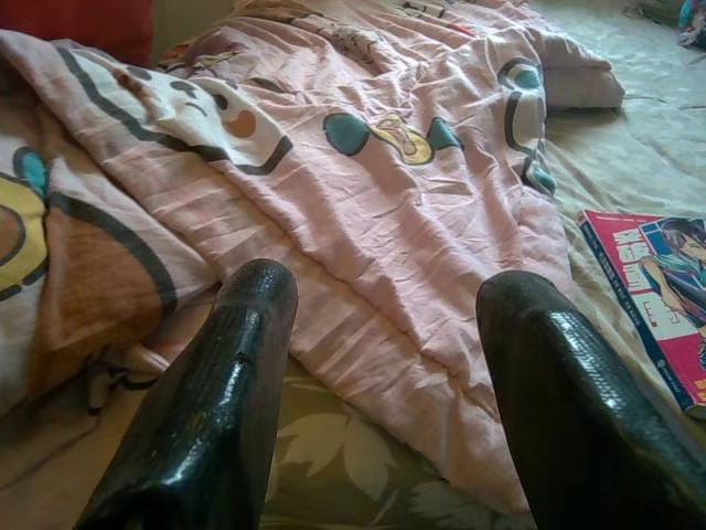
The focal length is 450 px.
**Question:** The point at (673, 87) and the point at (7, 83): which is further from the camera?
**Answer:** point at (673, 87)

**Question:** Between the point at (410, 33) and the point at (481, 443), which is at greater depth?
**Answer:** point at (410, 33)

**Question:** what is distance of the point at (329, 278) to the camera
(Unit: m) Digits only.
**Answer:** 0.283

**Question:** Estimate how far from the lens the point at (402, 340) is. (Unit: m) Digits only.
**Answer:** 0.273

**Question:** For this image, determine the depth of the point at (39, 383). (Unit: m) Digits only.
**Answer:** 0.207

